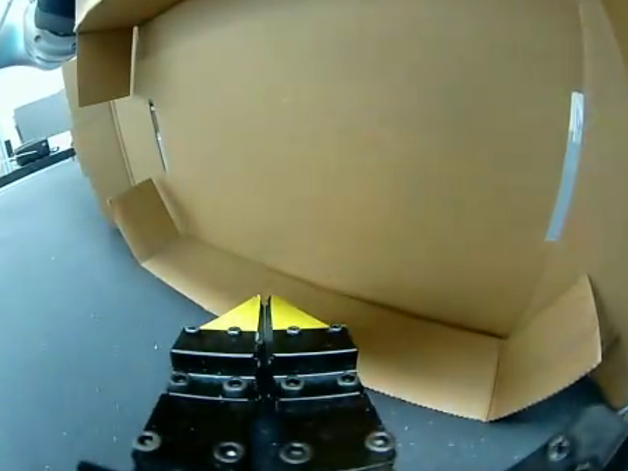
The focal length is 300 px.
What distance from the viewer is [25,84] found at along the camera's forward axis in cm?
145.2

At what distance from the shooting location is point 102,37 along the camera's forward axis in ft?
0.358

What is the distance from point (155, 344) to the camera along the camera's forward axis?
103 millimetres

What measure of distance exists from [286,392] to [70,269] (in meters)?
0.166

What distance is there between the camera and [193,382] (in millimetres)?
72

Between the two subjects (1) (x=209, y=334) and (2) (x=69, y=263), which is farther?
(2) (x=69, y=263)

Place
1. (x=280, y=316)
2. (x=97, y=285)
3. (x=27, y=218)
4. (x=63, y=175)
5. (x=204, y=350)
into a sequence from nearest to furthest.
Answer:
(x=204, y=350) < (x=280, y=316) < (x=97, y=285) < (x=27, y=218) < (x=63, y=175)

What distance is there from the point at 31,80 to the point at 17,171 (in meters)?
2.090

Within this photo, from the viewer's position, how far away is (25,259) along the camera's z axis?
148 millimetres

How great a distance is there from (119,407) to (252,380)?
5.0cm

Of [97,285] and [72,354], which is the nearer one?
[72,354]

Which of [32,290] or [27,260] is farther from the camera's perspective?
[27,260]

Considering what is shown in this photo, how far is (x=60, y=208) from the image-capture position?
0.234m

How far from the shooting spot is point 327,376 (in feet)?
0.259

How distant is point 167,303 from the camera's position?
12.6 centimetres

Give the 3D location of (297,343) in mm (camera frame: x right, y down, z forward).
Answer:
(-4, 34, 88)

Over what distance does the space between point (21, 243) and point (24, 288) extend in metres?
0.092

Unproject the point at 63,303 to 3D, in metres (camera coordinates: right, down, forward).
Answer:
(-0.132, 0.044, 0.114)

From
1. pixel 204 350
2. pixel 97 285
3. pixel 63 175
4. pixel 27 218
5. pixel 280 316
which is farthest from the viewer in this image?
pixel 63 175

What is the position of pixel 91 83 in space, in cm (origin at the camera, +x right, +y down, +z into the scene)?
(-13.1, -8.9, 12.0)

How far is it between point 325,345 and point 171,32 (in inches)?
6.97

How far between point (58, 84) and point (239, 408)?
135.44 inches

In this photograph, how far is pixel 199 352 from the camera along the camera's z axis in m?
0.077
